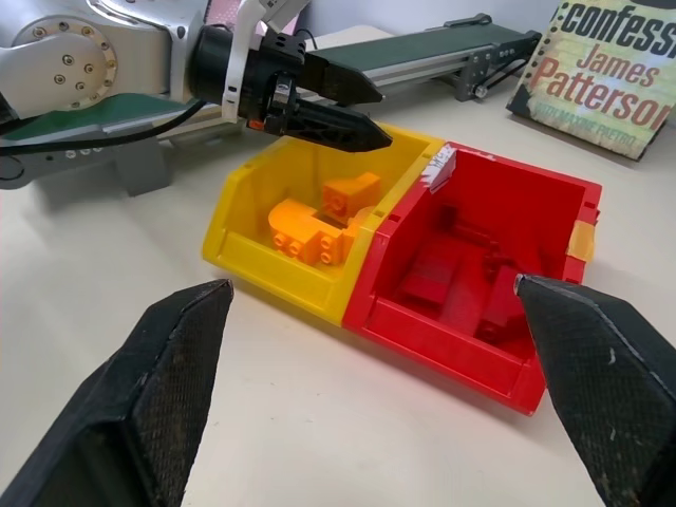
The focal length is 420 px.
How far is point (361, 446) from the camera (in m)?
0.233
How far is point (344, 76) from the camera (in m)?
0.315
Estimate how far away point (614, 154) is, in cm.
49.7
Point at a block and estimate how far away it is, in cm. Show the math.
Location: (353, 193)
Edge pixels: (321, 205), (382, 192)
Span in pixels = √((382 - 321)² + (205 - 192)²) = 62 px
Physical span ≈ 5.6 cm
Distance = focal length · physical span / span in pixels = 420 · 5.6 / 62 = 37.9 cm
